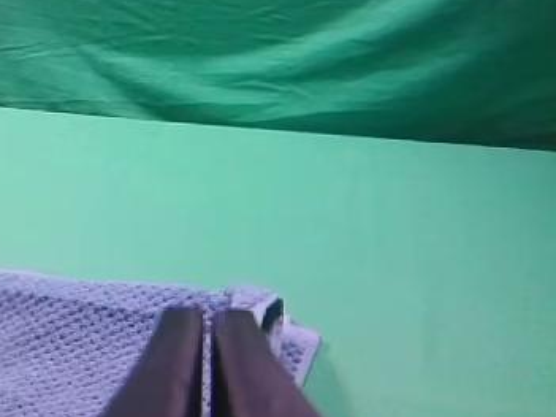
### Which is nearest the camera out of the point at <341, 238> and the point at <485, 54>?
the point at <341, 238>

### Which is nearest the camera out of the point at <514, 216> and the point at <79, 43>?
the point at <514, 216>

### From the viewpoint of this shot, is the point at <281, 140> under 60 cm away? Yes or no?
no

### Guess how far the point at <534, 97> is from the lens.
79.6 cm

